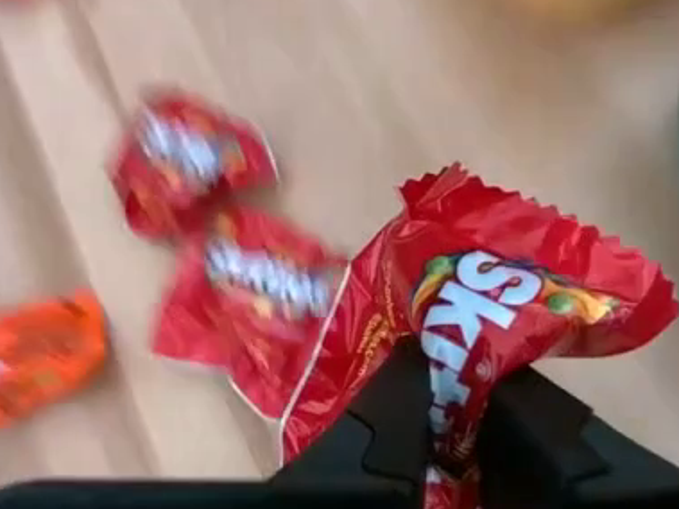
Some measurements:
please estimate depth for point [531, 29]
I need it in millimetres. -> 246
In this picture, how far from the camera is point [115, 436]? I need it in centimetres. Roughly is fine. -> 25
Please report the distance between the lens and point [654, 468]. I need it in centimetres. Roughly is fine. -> 6
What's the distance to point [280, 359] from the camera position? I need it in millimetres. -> 231
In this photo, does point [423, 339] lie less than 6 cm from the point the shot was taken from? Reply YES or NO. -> NO
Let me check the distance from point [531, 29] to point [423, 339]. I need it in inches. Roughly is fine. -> 8
